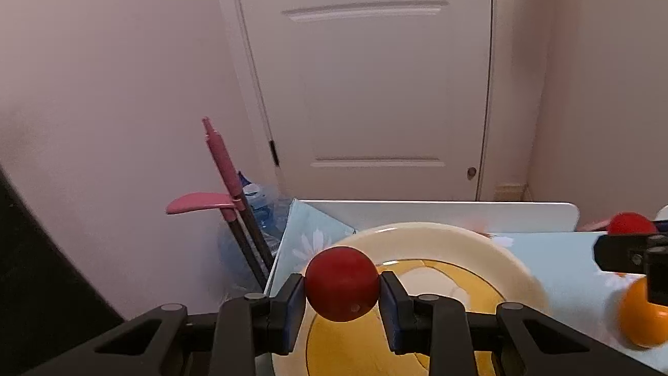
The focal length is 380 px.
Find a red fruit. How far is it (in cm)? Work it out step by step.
Location: (342, 290)
Endpoints: (342, 246), (342, 322)
Size in pixels = 322 - 246 = 76 px
True size: about 3.0 cm
Distance from the camera = focal length * true size / size in pixels = 380 * 3.0 / 76 = 15.0 cm
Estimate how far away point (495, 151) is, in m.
1.289
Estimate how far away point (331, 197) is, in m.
1.547
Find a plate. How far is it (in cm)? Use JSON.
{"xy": [502, 261], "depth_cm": 28.7}
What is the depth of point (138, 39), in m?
0.714
